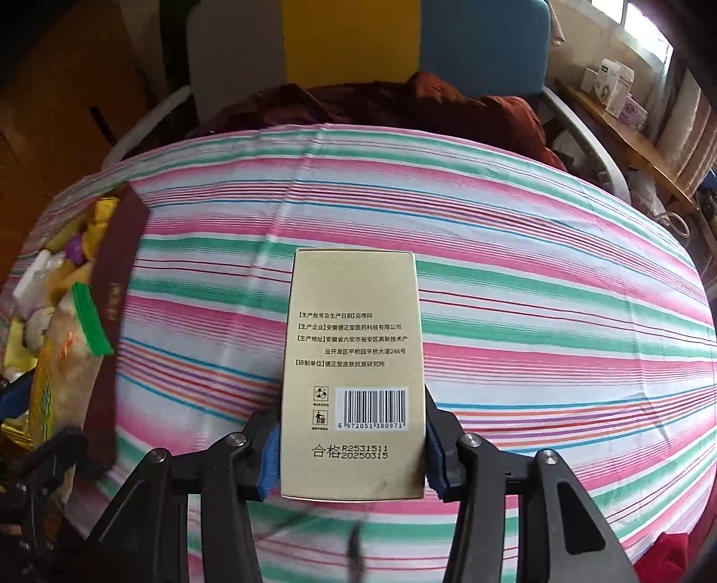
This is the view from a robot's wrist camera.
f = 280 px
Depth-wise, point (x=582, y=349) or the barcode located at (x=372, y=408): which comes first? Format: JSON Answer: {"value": "barcode located at (x=372, y=408)"}
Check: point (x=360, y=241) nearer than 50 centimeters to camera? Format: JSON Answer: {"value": true}
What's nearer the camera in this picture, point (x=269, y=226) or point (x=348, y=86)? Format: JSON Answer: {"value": "point (x=269, y=226)"}
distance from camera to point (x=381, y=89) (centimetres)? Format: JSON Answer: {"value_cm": 47.8}
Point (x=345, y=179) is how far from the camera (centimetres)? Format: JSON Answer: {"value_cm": 23.5}
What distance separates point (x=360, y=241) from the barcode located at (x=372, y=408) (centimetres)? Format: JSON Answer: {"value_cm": 14.5}
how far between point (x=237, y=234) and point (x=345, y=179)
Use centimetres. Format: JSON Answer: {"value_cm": 10.9}
